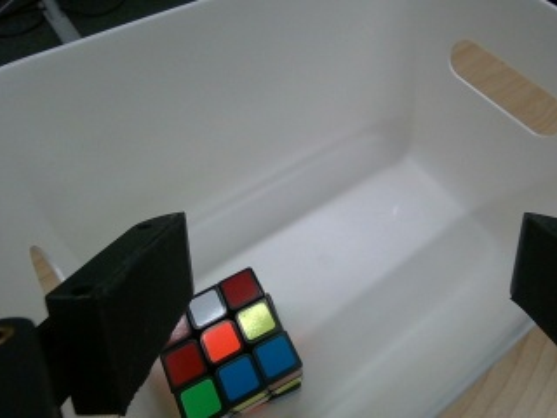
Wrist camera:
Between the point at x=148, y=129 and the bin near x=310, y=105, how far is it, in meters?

0.113 meters

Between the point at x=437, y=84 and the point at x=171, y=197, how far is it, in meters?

0.197 meters

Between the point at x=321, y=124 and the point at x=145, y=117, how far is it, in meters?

0.132 meters

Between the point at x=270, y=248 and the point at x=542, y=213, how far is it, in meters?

0.179 meters

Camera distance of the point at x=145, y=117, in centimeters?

19.9 centimeters

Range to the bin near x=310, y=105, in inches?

10.4 inches

